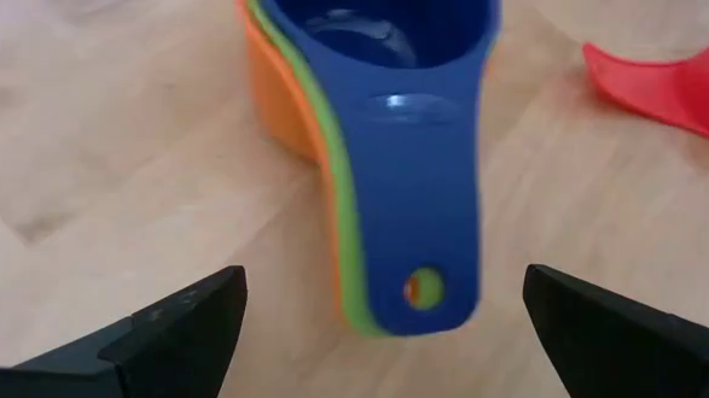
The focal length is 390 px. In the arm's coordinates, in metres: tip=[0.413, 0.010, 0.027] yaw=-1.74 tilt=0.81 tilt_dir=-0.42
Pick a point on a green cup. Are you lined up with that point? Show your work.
Green cup: pixel (348, 229)
Spot straight below the gripper: (388, 289)
Offset right in the image ≈ -0.016 m
Offset up in the image ≈ 0.007 m
Image right, in the arm's axes = (cos(yaw), sin(yaw)) = (cos(-1.74), sin(-1.74)) = (-0.168, -0.986)
Image up, in the arm's axes = (-sin(yaw), cos(yaw)) = (0.986, -0.168)
Move = offset right × image right + offset up × image up = -0.016 × (-0.168, -0.986) + 0.007 × (0.986, -0.168) = (0.010, 0.015) m
Goal = tip + move = (0.413, 0.010) + (0.010, 0.015) = (0.423, 0.025) m
Length of the move = √(0.010² + 0.015²) = 0.018 m
Lined up (within 0.02 m)? 0.018 < 0.02, so yes
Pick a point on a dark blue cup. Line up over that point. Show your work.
Dark blue cup: pixel (378, 72)
Spot straight below the gripper: (388, 289)
Offset right in the image ≈ -0.010 m
Offset up in the image ≈ 0.048 m
Image right, in the arm's axes = (cos(yaw), sin(yaw)) = (cos(-1.74), sin(-1.74)) = (-0.168, -0.986)
Image up, in the arm's axes = (-sin(yaw), cos(yaw)) = (0.986, -0.168)
Move = offset right × image right + offset up × image up = -0.010 × (-0.168, -0.986) + 0.048 × (0.986, -0.168) = (0.049, 0.002) m
Goal = tip + move = (0.413, 0.010) + (0.049, 0.002) = (0.462, 0.012) m
Length of the move = √(0.049² + 0.002²) = 0.049 m
Already lined up (within 0.02 m)? 0.049 ≥ 0.02, so no
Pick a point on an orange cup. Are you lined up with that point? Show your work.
Orange cup: pixel (274, 115)
Spot straight below the gripper: (388, 289)
Offset right in the image ≈ -0.035 m
Offset up in the image ≈ 0.069 m
Image right, in the arm's axes = (cos(yaw), sin(yaw)) = (cos(-1.74), sin(-1.74)) = (-0.168, -0.986)
Image up, in the arm's axes = (-sin(yaw), cos(yaw)) = (0.986, -0.168)
Move = offset right × image right + offset up × image up = -0.035 × (-0.168, -0.986) + 0.069 × (0.986, -0.168) = (0.074, 0.023) m
Goal = tip + move = (0.413, 0.010) + (0.074, 0.023) = (0.487, 0.033) m
Length of the move = √(0.074² + 0.023²) = 0.077 m
Lined up (within 0.02 m)? 0.077 ≥ 0.02, so no
